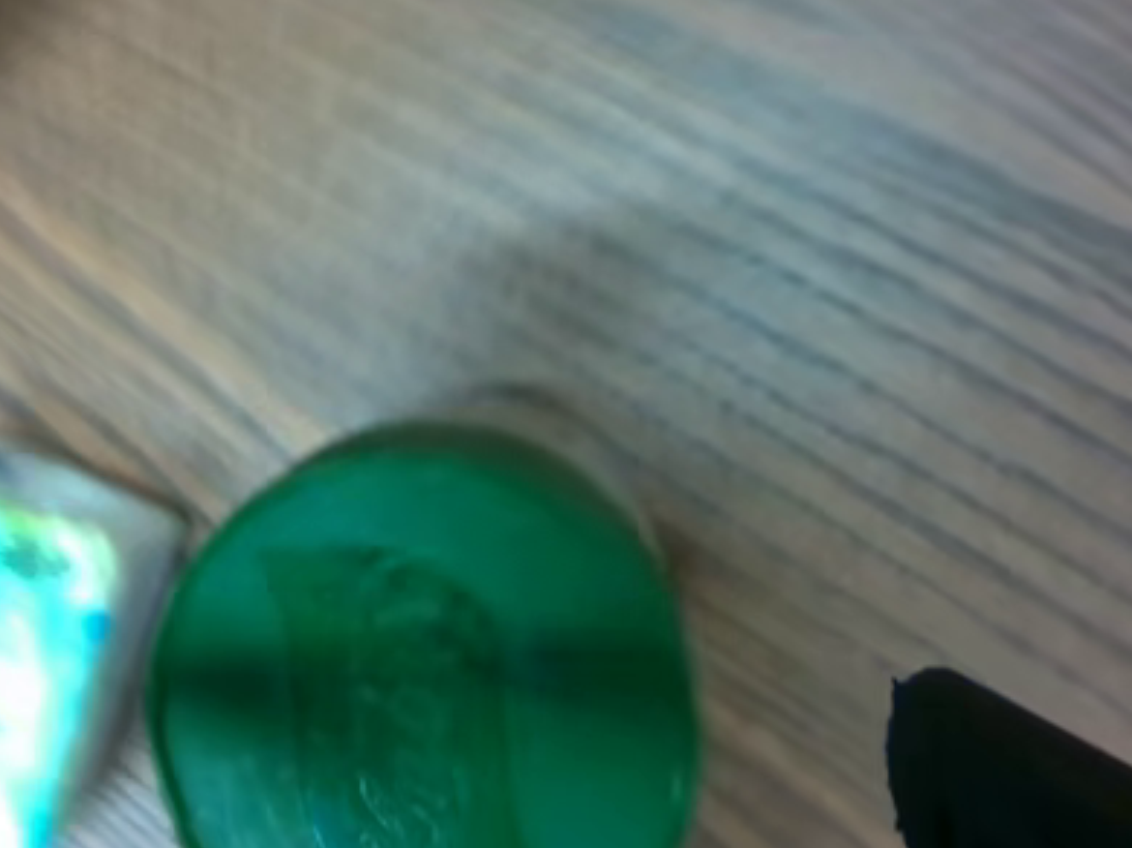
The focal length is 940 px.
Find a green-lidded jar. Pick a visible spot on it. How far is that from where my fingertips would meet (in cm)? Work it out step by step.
Where the fingertips would meet: pixel (442, 713), depth ≈ 9.5 cm
Green-lidded jar: pixel (425, 715), depth ≈ 10.8 cm
Ahead = object depth - fingertip depth = 10.8 - 9.5 = 1.3 cm
Right of the fingertips ≈ -0.2 cm
Down from the fingertips ≈ 0.5 cm
Distance = √(ahead² + right² + down²) = √(1.3² + (-0.2)² + 0.5²) = 1.4 cm
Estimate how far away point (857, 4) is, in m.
0.18
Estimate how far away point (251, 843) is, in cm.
11.1
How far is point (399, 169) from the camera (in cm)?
19.0
